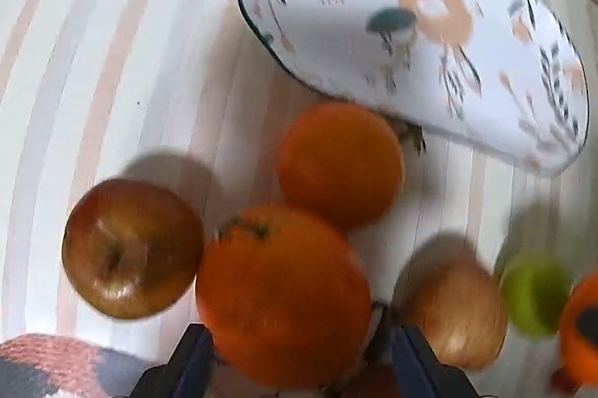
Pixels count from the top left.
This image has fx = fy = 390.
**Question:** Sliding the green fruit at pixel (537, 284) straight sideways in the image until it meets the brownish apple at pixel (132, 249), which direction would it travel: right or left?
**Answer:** left

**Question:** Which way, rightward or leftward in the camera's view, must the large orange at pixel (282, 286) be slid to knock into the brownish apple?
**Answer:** leftward

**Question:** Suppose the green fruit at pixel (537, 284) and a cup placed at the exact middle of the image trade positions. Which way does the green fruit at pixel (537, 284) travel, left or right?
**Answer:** left

